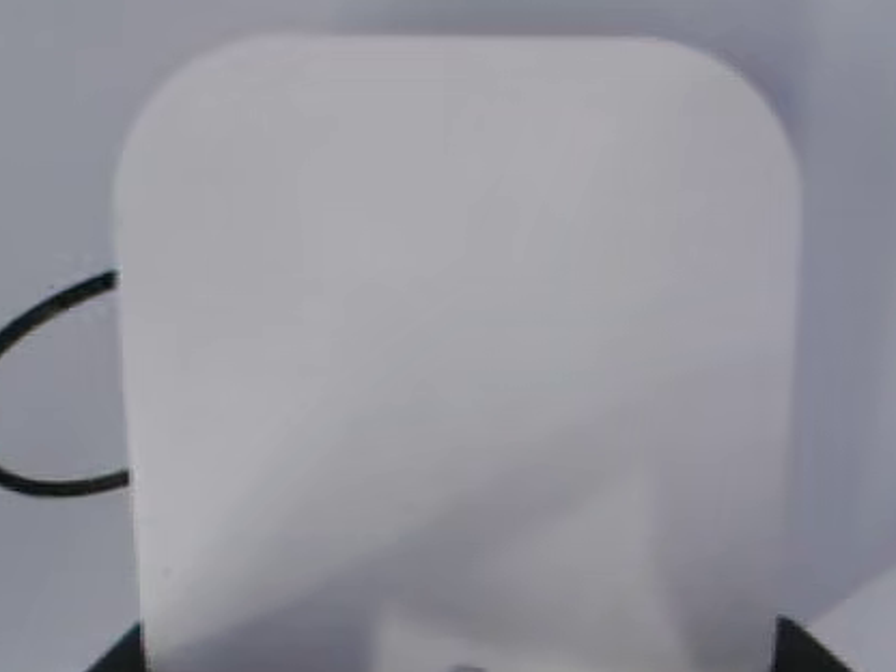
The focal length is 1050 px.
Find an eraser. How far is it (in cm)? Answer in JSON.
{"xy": [457, 455], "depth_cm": 9.7}
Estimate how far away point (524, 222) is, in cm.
9.3
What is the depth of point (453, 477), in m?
0.098
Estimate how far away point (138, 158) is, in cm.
9.1
